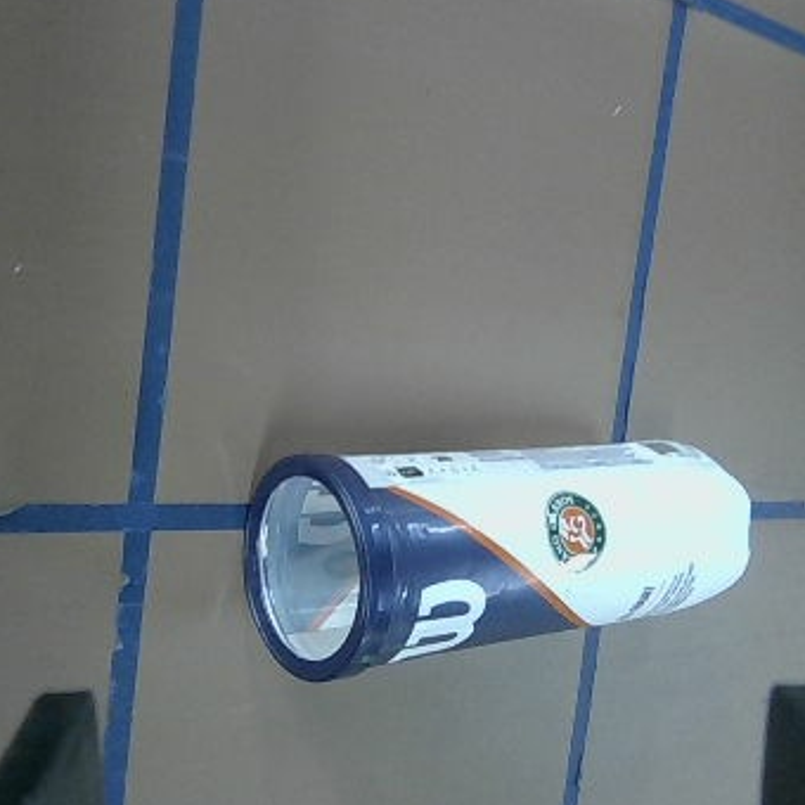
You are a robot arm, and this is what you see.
Hey, how wide's the can at (x=387, y=557)? Report lengths in mm.

about 69 millimetres

What depth does the camera see the can at (x=387, y=557) at? Report lengths in mm.

about 352 millimetres

